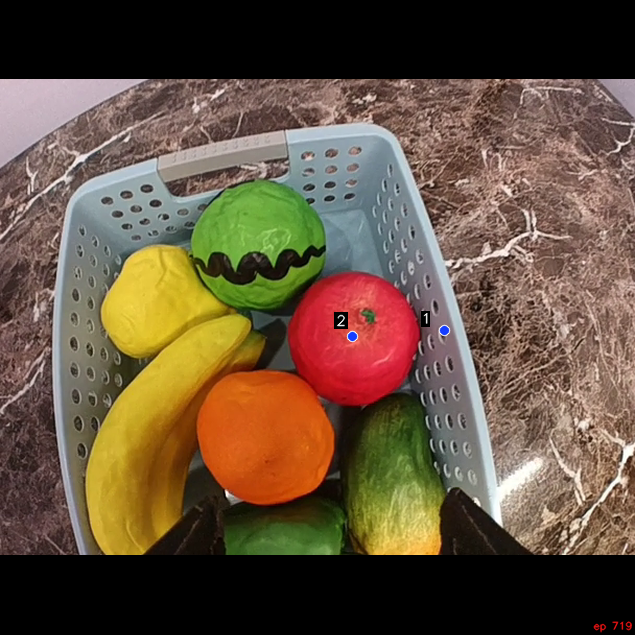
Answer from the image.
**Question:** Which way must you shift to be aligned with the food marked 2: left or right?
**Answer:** right

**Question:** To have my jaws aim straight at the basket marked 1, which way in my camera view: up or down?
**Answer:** up

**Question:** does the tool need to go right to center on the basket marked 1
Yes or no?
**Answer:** yes

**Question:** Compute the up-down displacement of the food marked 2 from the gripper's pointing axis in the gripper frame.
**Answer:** up 1.0cm

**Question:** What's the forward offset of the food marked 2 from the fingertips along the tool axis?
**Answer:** 9.4cm

